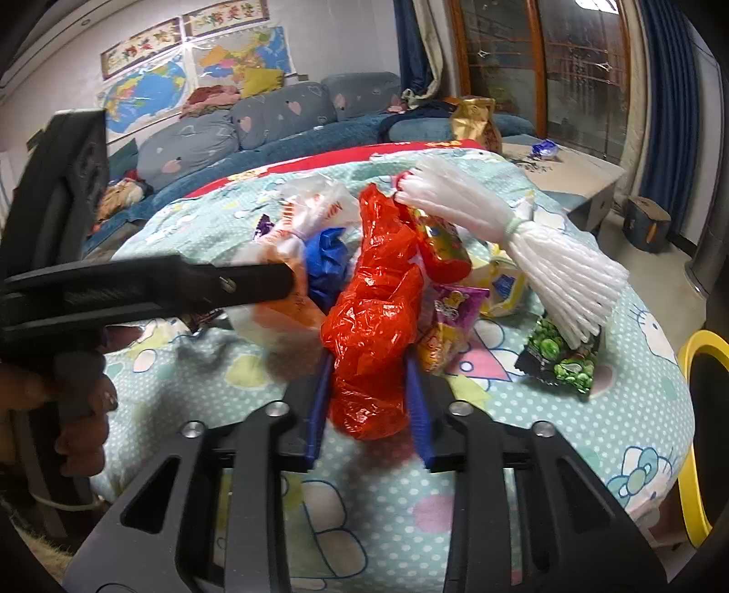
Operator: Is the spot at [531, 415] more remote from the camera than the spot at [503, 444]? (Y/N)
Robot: Y.
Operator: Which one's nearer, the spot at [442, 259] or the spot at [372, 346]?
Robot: spot at [372, 346]
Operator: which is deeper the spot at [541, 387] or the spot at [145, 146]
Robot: spot at [145, 146]
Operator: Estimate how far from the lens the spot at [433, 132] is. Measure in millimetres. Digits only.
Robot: 1564
